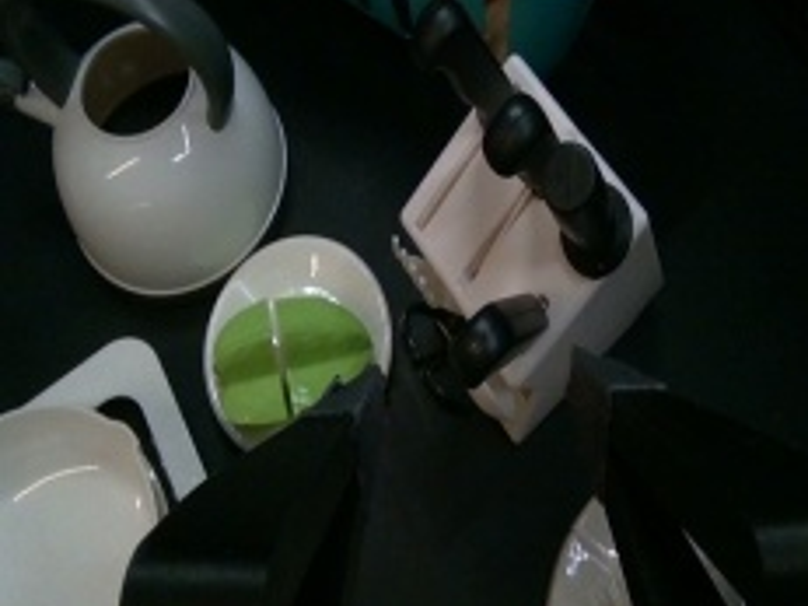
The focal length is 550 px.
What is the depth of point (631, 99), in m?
0.359
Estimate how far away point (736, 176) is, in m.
0.341
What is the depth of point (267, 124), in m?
0.303
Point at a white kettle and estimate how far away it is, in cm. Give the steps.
Pixel: (166, 201)
Edge pixels: (52, 147), (231, 51)
Span in the image = √((231 − 52)² + (147 − 51)²) = 203 px
Physical span ≈ 10.1 cm
Distance from the camera = focal length × physical span / span in the image = 550 × 10.1 / 203 = 27.4 cm
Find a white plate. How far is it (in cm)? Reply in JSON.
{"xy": [78, 499], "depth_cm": 22.5}
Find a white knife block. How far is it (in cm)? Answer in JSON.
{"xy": [480, 236], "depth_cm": 19.6}
